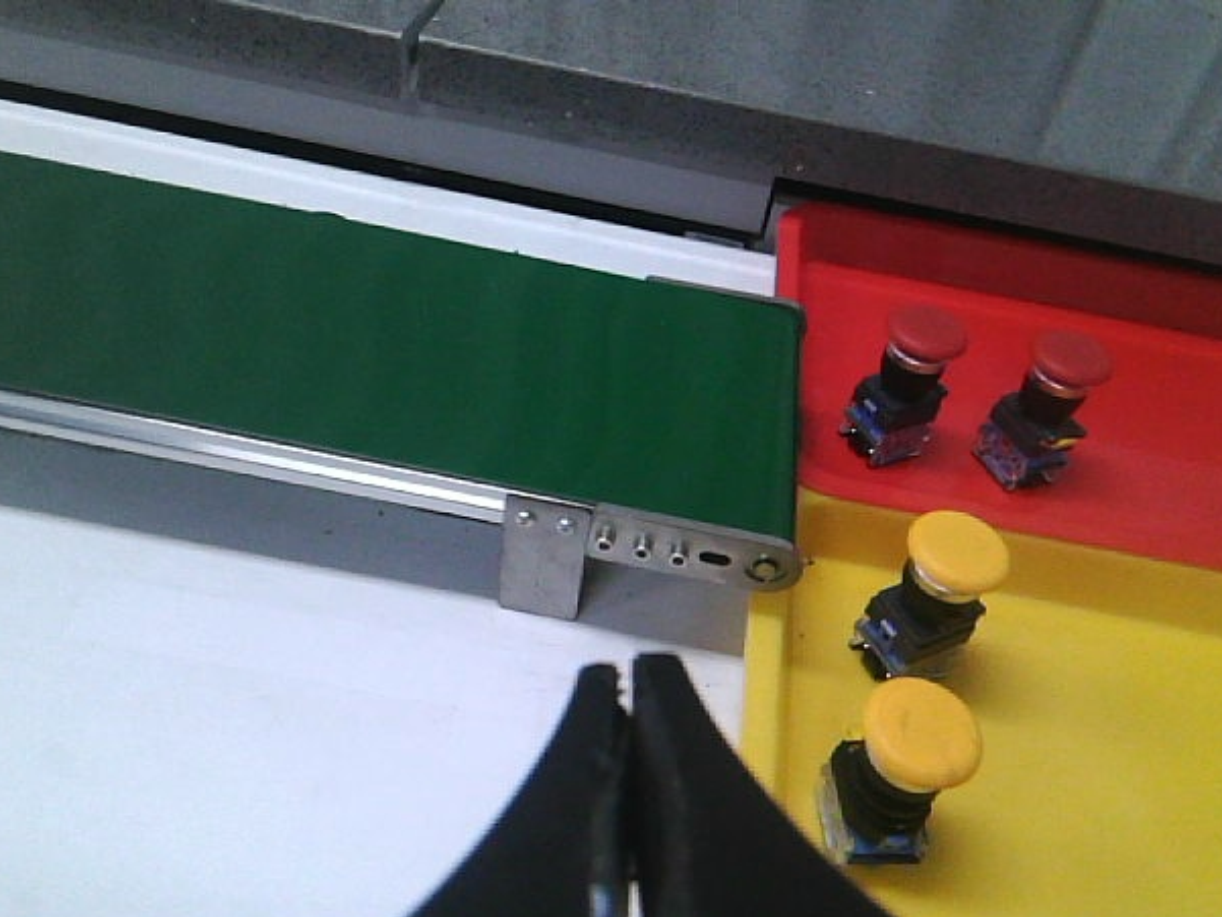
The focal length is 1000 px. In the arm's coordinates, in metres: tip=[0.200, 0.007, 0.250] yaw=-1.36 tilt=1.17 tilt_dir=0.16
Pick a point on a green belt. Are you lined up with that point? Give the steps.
Green belt: pixel (385, 346)
Spot straight below the gripper: below the image
Offset right in the image ≈ -0.087 m
Offset up in the image ≈ 0.276 m
Image right, in the arm's axes = (cos(yaw), sin(yaw)) = (cos(-1.36), sin(-1.36)) = (0.209, -0.978)
Image up, in the arm's axes = (-sin(yaw), cos(yaw)) = (0.978, 0.209)
Move = offset right × image right + offset up × image up = -0.087 × (0.209, -0.978) + 0.276 × (0.978, 0.209) = (0.252, 0.143) m
New position = tip + move = (0.200, 0.007) + (0.252, 0.143) = (0.452, 0.150) m
Length of the move = √(0.252² + 0.143²) = 0.290 m
Lined up (within 0.02 m)? 0.290 ≥ 0.02, so no
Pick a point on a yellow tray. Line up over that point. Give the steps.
Yellow tray: pixel (1119, 816)
Spot straight below the gripper: below the image
Offset right in the image ≈ 0.209 m
Offset up in the image ≈ 0.123 m
Image right, in the arm's axes = (cos(yaw), sin(yaw)) = (cos(-1.36), sin(-1.36)) = (0.209, -0.978)
Image up, in the arm's axes = (-sin(yaw), cos(yaw)) = (0.978, 0.209)
Move = offset right × image right + offset up × image up = 0.209 × (0.209, -0.978) + 0.123 × (0.978, 0.209) = (0.164, -0.179) m
New position = tip + move = (0.200, 0.007) + (0.164, -0.179) = (0.364, -0.172) m
Length of the move = √(0.164² + (-0.179)²) = 0.243 m
Lined up before the move (within 0.02 m)? 0.243 ≥ 0.02, so no
